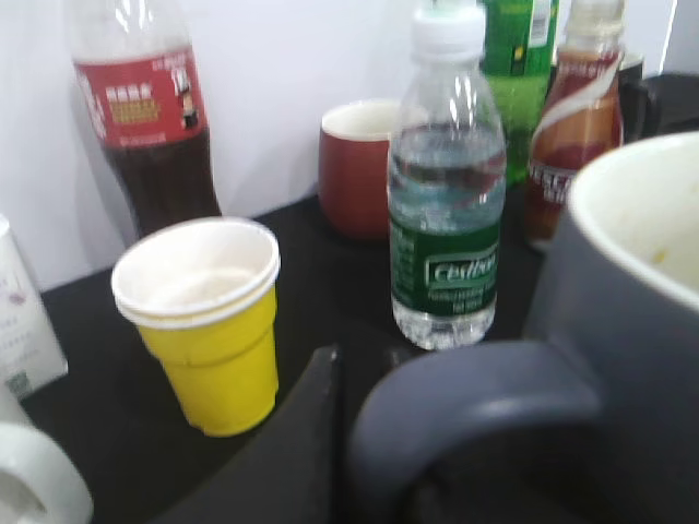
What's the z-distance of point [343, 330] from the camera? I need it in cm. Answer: 30.8 cm
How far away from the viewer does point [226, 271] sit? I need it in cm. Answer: 26.9 cm
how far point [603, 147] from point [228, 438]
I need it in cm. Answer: 26.4 cm
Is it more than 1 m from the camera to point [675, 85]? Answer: no
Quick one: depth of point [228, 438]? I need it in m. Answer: 0.250 m
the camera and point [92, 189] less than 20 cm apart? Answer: no
